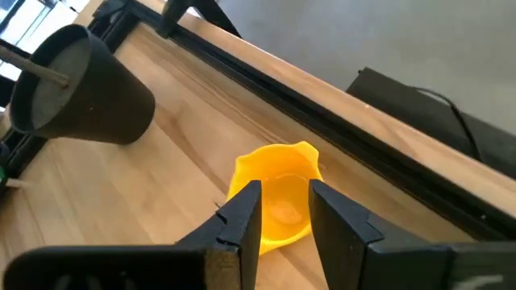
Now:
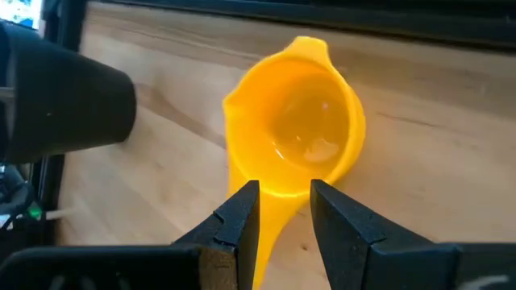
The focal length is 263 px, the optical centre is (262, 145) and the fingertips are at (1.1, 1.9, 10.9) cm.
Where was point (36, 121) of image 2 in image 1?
[77, 110]
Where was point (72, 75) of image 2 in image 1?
[118, 83]
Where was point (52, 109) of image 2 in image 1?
[95, 105]
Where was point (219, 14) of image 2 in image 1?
[248, 89]
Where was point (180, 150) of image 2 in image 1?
[176, 172]
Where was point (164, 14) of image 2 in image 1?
[202, 63]
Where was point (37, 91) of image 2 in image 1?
[91, 88]
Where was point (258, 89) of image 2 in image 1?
[262, 158]
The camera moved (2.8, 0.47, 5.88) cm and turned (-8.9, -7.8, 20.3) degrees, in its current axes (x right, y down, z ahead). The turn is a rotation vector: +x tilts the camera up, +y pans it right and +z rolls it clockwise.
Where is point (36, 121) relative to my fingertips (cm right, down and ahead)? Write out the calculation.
Match in image 1: (77, 110)
Lens distortion: small
With the camera's turn undone = (77, 110) rotated by (8.9, 7.8, -20.3) degrees = (116, 130)
Shift in x = 116 - 36 = 80 px
Pixels from centre = 116 - 262 = -146 px
Depth = (focal length × move right - pixels from centre × move ahead) / shift = (263 × 2.8 - (-146) × 5.88) / 80 = (736.4 - (-858.48)) / 80 = 1594.88 / 80 = 19.9 cm
Right of the camera ≈ -17.4 cm
Down from the camera ≈ -1.9 cm
From the fingertips = (right, down, depth) - fingertips = (-17.4, -1.9, 19.9) - (1.1, 1.9, 10.9) = (-18.5, -3.8, 9.0) cm
Between the fingers? no
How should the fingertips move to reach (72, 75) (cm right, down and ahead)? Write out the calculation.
Match in image 1: (118, 83)
Lens distortion: small
With the camera's turn undone = (118, 83) rotated by (8.9, 7.8, -20.3) degrees = (138, 92)
Shift in x = 138 - 72 = 66 px
Pixels from centre = 138 - 262 = -124 px
Depth = (focal length × move right - pixels from centre × move ahead) / shift = (263 × 2.8 - (-124) × 5.88) / 66 = (736.4 - (-729.12)) / 66 = 1465.52 / 66 = 22.2 cm
Right of the camera ≈ -16.4 cm
Down from the camera ≈ -6.0 cm
From the fingertips = (right, down, depth) - fingertips = (-16.4, -6.0, 22.2) - (1.1, 1.9, 10.9) = (-17.5, -7.9, 11.3) cm
Between the fingers? no
